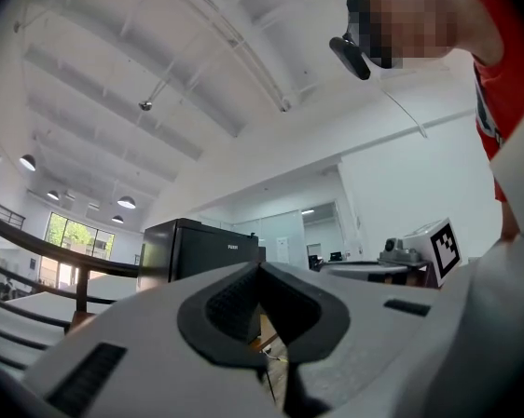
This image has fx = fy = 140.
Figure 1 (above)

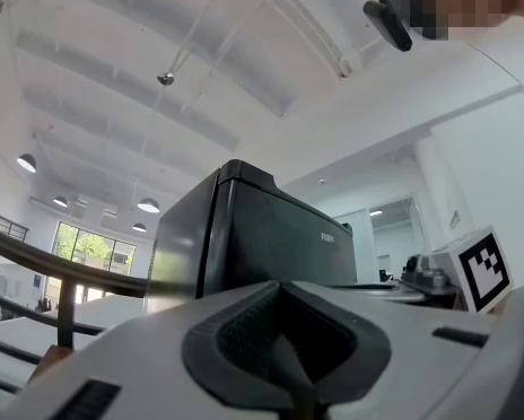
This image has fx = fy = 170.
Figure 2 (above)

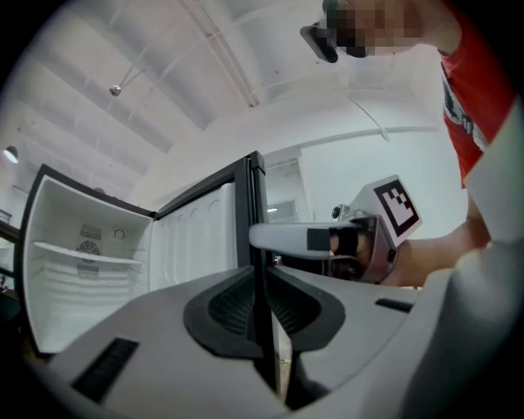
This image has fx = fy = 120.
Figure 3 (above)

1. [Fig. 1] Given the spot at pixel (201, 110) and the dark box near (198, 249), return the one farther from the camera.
It's the spot at pixel (201, 110).
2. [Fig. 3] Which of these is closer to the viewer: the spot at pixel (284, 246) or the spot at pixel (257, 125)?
The spot at pixel (284, 246) is nearer the lens.
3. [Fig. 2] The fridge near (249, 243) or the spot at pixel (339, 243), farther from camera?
I'd go with the spot at pixel (339, 243).
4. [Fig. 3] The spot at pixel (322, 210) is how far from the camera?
It's about 1.09 metres away.
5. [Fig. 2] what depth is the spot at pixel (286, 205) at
The spot at pixel (286, 205) sits about 0.25 metres away.
